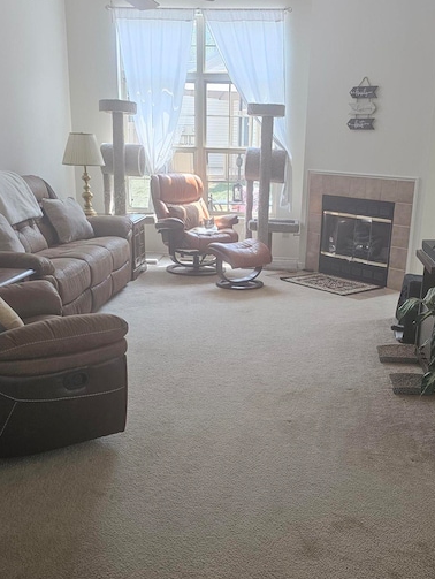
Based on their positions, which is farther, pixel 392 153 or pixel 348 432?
pixel 392 153

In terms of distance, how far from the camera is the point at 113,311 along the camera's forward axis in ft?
18.0

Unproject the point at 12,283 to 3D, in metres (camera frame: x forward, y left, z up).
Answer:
(4.05, 1.21, 0.03)

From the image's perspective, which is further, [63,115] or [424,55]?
[63,115]

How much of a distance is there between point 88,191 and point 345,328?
317cm

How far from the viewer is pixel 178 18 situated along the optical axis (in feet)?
24.6

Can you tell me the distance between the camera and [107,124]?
25.5 feet

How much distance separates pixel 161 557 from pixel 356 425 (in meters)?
1.45

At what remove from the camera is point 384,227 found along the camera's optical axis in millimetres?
6720

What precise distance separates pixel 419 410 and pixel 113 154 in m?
4.67

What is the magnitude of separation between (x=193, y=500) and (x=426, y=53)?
505cm

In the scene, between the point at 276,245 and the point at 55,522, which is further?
the point at 276,245

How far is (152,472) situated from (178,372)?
1.30 m

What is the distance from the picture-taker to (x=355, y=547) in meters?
2.25

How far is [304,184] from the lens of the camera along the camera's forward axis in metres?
7.31

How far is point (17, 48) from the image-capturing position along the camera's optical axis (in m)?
6.40

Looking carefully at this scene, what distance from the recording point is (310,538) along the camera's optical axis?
2.31m

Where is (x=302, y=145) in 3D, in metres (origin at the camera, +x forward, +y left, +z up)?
(7.52, -0.94, 1.57)

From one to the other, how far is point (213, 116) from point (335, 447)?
5447 millimetres

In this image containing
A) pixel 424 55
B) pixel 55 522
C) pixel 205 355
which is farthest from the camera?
pixel 424 55

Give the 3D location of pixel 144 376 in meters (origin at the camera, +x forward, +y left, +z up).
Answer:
(3.97, 0.43, -0.52)

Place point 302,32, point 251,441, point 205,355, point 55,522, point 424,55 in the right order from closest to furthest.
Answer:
point 55,522
point 251,441
point 205,355
point 424,55
point 302,32

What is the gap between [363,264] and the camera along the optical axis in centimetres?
694
